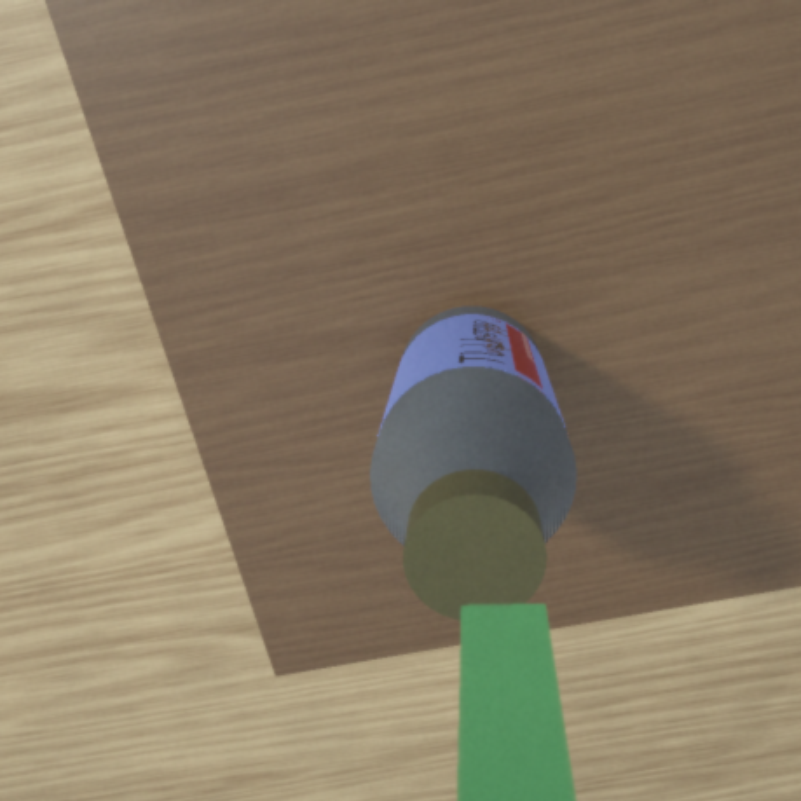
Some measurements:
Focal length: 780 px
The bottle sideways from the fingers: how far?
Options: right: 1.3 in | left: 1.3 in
left: 1.3 in

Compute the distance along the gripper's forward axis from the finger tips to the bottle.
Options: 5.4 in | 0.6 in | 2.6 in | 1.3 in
2.6 in

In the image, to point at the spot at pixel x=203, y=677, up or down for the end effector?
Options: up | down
down

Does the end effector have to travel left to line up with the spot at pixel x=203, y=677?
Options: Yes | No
Yes

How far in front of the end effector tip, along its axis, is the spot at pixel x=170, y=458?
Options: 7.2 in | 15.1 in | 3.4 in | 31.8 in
7.2 in

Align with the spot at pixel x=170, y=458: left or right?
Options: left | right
left

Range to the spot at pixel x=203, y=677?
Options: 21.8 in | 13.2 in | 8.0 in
13.2 in

